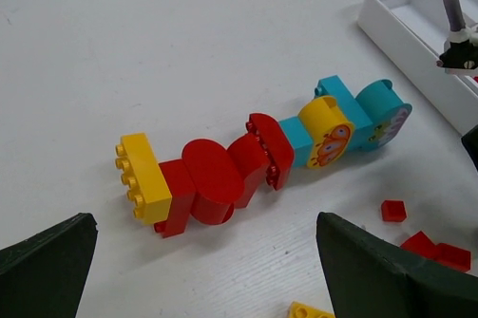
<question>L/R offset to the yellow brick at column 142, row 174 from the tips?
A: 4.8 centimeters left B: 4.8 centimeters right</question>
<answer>A</answer>
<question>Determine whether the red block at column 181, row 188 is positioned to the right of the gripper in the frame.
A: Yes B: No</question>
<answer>B</answer>
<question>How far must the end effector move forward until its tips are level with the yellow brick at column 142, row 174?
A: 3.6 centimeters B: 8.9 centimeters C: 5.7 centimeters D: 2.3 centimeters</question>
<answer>B</answer>
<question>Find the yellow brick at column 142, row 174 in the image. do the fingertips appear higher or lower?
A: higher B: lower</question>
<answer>B</answer>
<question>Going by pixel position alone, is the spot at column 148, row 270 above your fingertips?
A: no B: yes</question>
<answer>A</answer>
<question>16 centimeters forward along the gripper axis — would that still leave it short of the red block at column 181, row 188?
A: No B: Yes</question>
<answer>A</answer>
